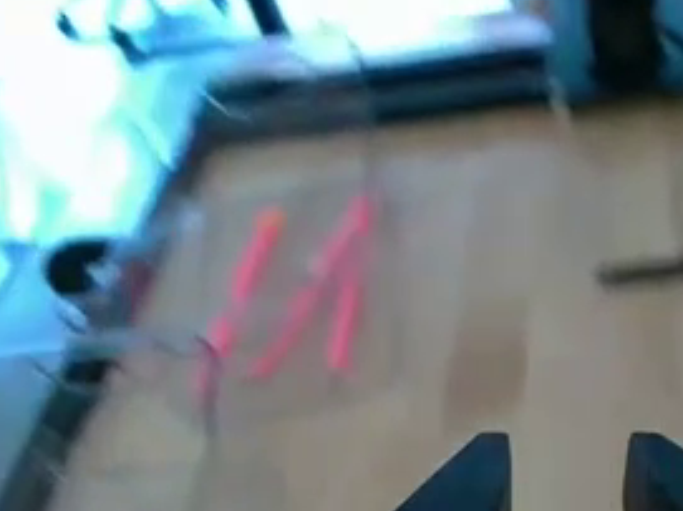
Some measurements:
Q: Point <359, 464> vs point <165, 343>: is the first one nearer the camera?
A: Yes.
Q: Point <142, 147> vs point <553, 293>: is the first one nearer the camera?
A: No.
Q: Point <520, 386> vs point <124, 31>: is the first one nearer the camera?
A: Yes.
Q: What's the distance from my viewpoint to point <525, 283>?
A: 0.522m.
